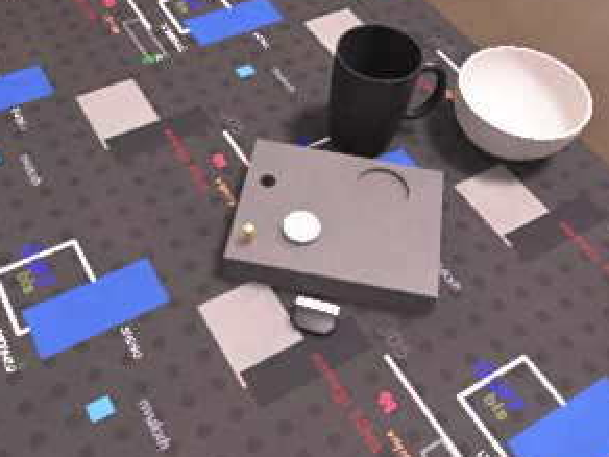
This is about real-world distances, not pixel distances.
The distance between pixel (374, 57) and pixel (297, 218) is 17.4 cm.
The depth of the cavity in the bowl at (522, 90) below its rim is 5.2 cm.
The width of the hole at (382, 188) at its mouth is 4.4 cm.
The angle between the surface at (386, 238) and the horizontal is 0°.
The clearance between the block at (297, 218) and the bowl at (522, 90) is 4.8 cm.
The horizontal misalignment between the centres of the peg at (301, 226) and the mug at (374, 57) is 14.5 cm.
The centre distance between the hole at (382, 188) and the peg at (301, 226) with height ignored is 8.1 cm.
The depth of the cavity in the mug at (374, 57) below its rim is 8.8 cm.
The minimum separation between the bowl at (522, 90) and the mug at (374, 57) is 1.1 cm.
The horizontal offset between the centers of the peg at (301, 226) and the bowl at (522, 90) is 23.9 cm.
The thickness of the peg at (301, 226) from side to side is 2.7 cm.
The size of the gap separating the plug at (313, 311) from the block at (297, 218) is 0.8 cm.
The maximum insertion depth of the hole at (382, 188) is 0.5 cm.
